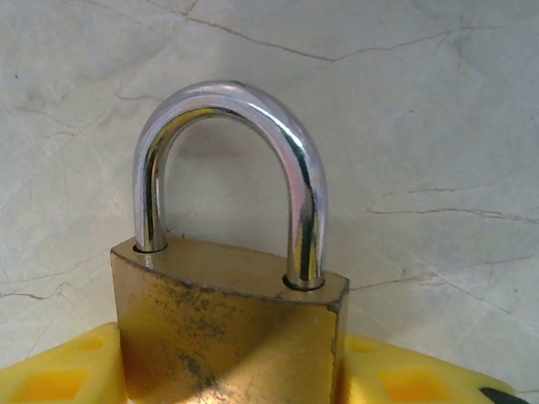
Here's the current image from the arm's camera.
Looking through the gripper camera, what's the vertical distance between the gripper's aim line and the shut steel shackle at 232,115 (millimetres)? up by 57
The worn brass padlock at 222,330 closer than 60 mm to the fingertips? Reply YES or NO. YES
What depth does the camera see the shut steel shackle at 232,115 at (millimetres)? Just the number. 65
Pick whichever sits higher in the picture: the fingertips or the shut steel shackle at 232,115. the shut steel shackle at 232,115
